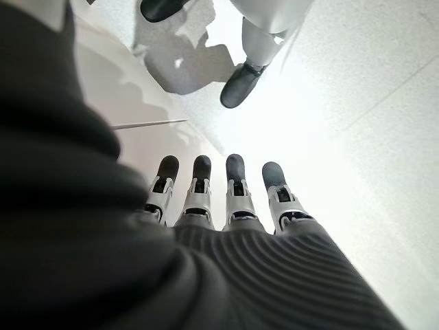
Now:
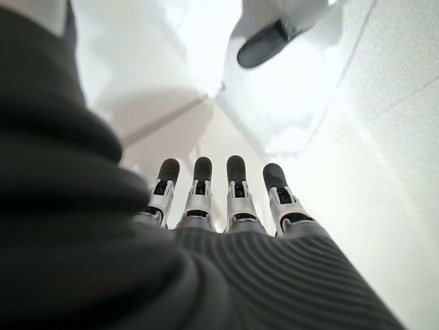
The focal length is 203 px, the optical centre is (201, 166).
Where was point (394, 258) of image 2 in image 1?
[383, 272]
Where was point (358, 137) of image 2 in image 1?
[326, 154]
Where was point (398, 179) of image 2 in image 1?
[369, 191]
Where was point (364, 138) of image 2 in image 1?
[332, 154]
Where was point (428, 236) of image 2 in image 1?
[409, 245]
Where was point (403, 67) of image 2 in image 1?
[354, 91]
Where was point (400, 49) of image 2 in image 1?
[349, 77]
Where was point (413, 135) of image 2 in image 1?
[373, 149]
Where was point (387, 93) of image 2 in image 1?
[344, 114]
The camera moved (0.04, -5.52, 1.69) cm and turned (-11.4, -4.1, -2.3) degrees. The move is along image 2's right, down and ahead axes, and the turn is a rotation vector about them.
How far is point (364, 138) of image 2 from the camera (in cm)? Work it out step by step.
Same point in image 1: (332, 154)
Lens distortion: small
Without the rotation = (332, 154) rotated by (11.4, 4.1, 2.3) degrees = (359, 117)
Shift in y = 117 - 138 = -21 px
Pixels from centre = 117 - 166 = -49 px
Depth = (focal length * move down - pixels from centre * move ahead) / shift = (203 * (-5.52) - (-49) * 1.69) / (-21) = (-1120.56 - (-82.81)) / (-21) = -1037.75 / (-21) = 49.4 cm
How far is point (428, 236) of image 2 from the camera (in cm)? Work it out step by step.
Same point in image 1: (409, 245)
Lens distortion: too large to triangulate
Depth ~ 55.6 cm
